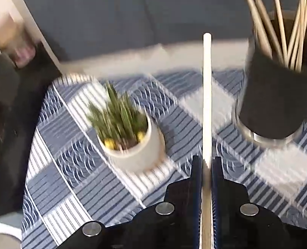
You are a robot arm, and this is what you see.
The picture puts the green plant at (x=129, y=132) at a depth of 0.268 meters.
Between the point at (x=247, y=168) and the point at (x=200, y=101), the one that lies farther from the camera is the point at (x=200, y=101).
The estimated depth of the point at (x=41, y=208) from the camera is 0.323 meters.
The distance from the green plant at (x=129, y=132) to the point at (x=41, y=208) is 0.207 meters.
